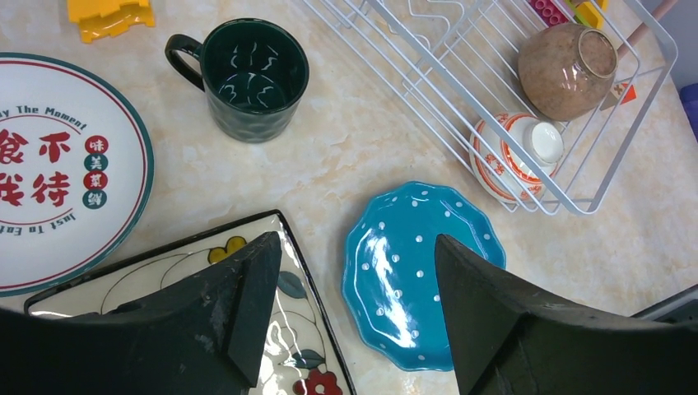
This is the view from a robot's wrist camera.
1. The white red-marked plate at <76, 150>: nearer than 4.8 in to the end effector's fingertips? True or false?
false
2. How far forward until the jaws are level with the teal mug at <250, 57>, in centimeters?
24.3
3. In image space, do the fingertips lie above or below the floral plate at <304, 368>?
above
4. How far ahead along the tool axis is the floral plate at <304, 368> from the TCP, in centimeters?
0.9
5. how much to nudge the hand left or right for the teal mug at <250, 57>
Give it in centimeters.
left 10.1
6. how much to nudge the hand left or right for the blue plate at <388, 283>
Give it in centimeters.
right 3.6
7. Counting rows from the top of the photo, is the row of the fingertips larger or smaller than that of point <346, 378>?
smaller
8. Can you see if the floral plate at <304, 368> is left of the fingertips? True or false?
true
